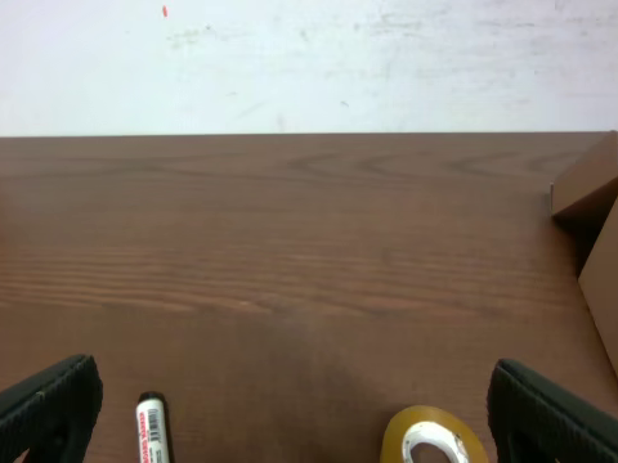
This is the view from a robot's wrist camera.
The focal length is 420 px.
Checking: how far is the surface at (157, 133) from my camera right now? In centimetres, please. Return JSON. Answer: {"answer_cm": 61}
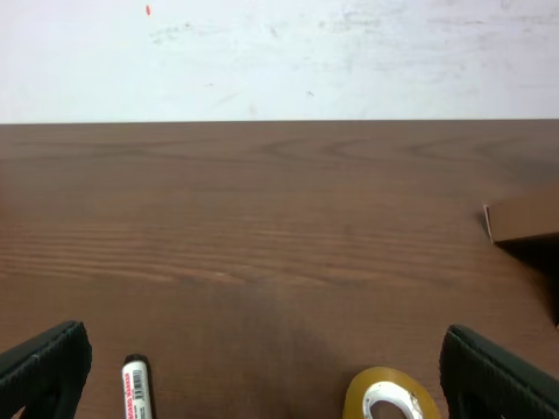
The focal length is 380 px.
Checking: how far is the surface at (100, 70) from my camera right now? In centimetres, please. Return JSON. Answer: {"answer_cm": 56}
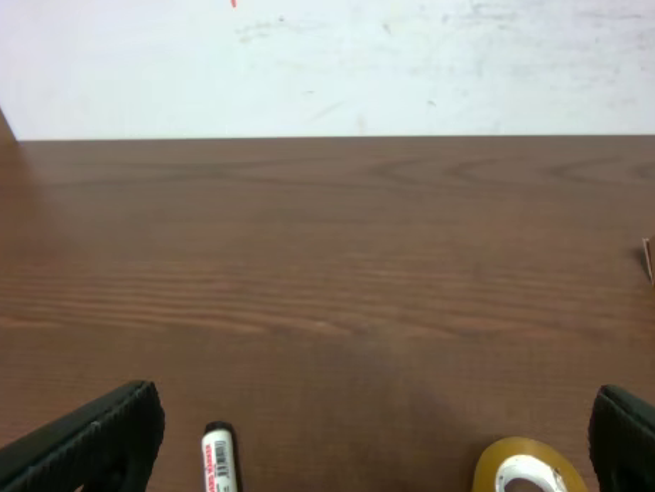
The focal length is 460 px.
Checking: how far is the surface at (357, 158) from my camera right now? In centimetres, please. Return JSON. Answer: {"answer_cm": 56}
